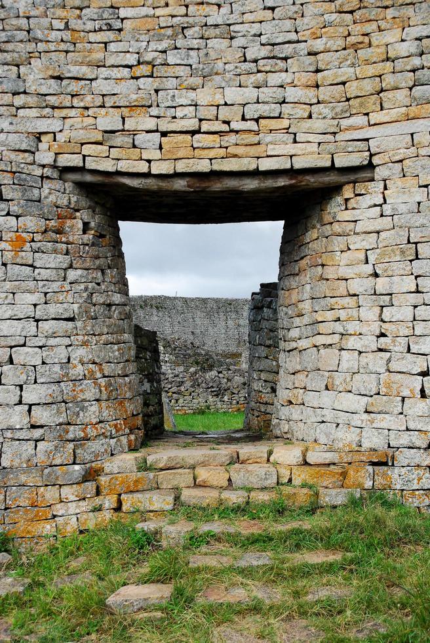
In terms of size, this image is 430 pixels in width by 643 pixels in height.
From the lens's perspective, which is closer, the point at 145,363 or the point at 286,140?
the point at 286,140

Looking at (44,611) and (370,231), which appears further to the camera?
(370,231)

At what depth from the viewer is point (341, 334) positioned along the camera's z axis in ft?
17.8

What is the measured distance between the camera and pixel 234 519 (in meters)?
4.86

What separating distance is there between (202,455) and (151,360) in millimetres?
2170

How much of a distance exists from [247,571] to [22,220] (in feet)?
12.7

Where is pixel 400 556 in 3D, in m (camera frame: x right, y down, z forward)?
(1.51, 1.90, 4.23)

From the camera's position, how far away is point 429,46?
5.26 m

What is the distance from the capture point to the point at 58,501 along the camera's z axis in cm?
506

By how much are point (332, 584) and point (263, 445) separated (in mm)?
2019

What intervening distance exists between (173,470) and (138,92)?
3.90 m

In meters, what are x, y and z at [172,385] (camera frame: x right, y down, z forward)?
(-1.23, 1.84, 14.97)

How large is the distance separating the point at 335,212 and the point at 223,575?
12.1 feet

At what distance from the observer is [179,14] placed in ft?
18.0

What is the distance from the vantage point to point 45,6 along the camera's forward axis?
541cm

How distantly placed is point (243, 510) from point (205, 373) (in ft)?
34.0

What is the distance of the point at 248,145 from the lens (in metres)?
5.34

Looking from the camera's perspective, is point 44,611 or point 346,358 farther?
point 346,358

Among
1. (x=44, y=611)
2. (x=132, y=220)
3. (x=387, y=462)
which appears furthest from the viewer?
(x=132, y=220)

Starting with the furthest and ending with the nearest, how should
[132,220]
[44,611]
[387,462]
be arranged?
1. [132,220]
2. [387,462]
3. [44,611]

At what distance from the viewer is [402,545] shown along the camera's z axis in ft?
14.3

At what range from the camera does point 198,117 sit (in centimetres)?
537

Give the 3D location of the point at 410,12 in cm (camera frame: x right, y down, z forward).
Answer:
(199, -314, 530)
